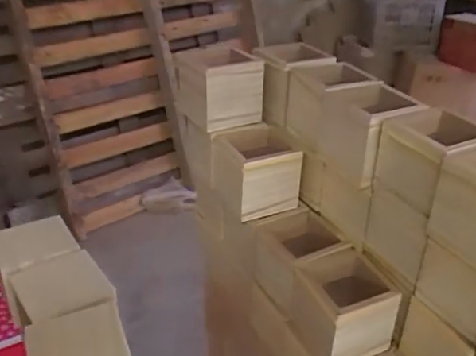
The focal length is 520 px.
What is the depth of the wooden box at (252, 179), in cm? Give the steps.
Edge pixels: (257, 124), (257, 219)
Actual span ≈ 13.3 cm
Span in pixels = 219 - 124 = 95 px
Distance from the camera = focal length * actual span / span in pixels = 520 * 13.3 / 95 = 72.8 cm
